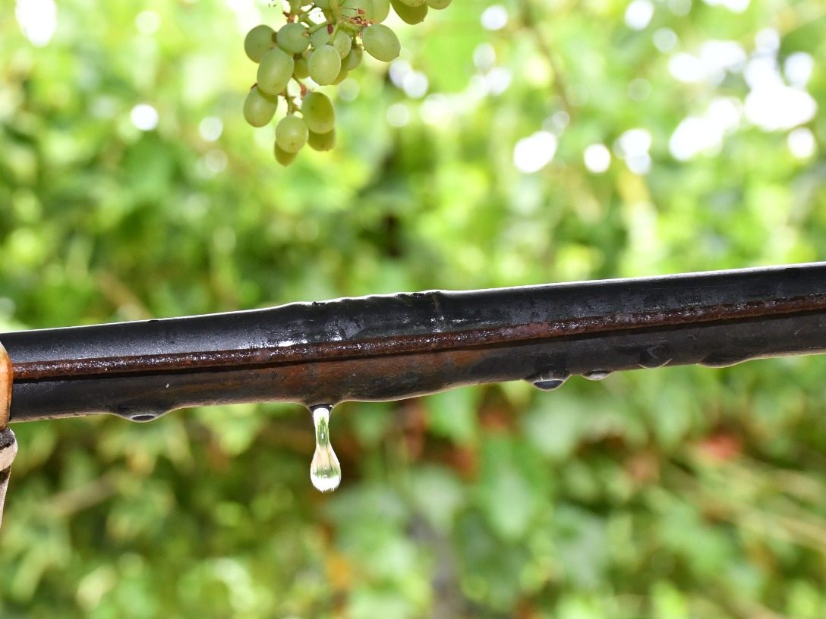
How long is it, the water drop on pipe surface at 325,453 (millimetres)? 17 millimetres
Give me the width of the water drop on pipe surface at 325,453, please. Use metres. 0.005 metres
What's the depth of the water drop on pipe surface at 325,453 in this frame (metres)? 0.327 metres
